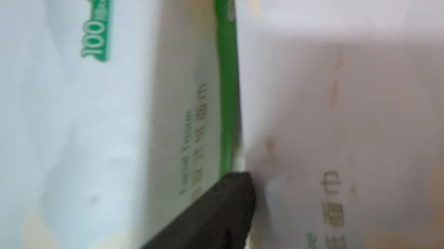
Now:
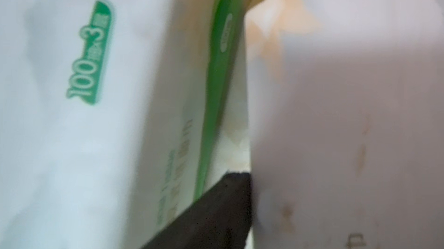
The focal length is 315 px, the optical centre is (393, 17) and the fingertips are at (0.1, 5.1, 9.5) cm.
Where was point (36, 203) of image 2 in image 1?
[67, 157]
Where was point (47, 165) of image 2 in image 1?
[72, 120]
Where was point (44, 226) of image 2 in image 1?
[77, 178]
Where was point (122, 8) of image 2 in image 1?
out of view
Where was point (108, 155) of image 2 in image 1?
[123, 109]
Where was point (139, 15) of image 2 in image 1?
out of view
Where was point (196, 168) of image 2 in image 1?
[218, 135]
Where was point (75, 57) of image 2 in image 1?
[85, 19]
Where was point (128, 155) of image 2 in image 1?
[141, 107]
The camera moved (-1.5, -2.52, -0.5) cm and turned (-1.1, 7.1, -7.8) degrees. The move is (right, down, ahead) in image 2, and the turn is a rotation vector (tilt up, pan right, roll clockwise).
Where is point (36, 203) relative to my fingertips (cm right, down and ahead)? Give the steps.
Match in image 1: (67, 157)
Lens distortion: small
Corrected for the turn = (67, 157) rotated by (1.1, -7.1, 7.8) degrees = (-42, 116)
Disparity in y = 116 - 203 = -87 px
Pixels from centre = 116 - 17 = 99 px
Depth = (focal length * move down - pixels from centre * move ahead) / disparity = (315 * (-2.52) - 99 * (-0.5)) / (-87) = (-793.8 - (-49.5)) / (-87) = -744.3 / (-87) = 8.6 cm
Right of the camera ~ -9.9 cm
Down from the camera ~ 4.8 cm
Offset = (right, down, depth) - fingertips = (-9.9, 4.8, 8.6) - (0.1, 5.1, 9.5) = (-10.0, -0.3, -0.9) cm
Between the fingers? no
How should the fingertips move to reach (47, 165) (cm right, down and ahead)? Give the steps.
Match in image 1: (72, 120)
Lens distortion: small
Corrected for the turn = (72, 120) rotated by (1.1, -7.1, 7.8) degrees = (-31, 75)
Disparity in y = 75 - 165 = -90 px
Pixels from centre = 75 - 17 = 58 px
Depth = (focal length * move down - pixels from centre * move ahead) / disparity = (315 * (-2.52) - 58 * (-0.5)) / (-90) = (-793.8 - (-29)) / (-90) = -764.8 / (-90) = 8.5 cm
Right of the camera ~ -9.4 cm
Down from the camera ~ 3.8 cm
Offset = (right, down, depth) - fingertips = (-9.4, 3.8, 8.5) - (0.1, 5.1, 9.5) = (-9.5, -1.3, -1.0) cm
Between the fingers? no
